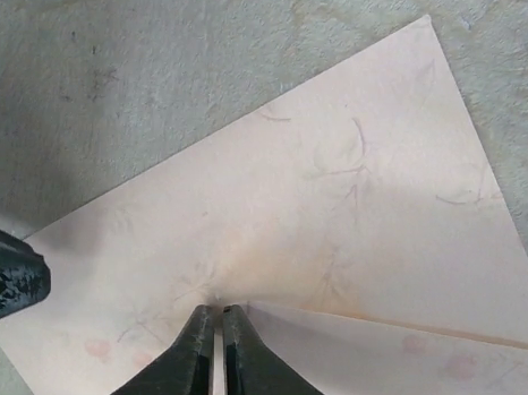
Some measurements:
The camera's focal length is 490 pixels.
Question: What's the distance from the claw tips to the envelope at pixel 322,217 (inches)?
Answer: 2.0

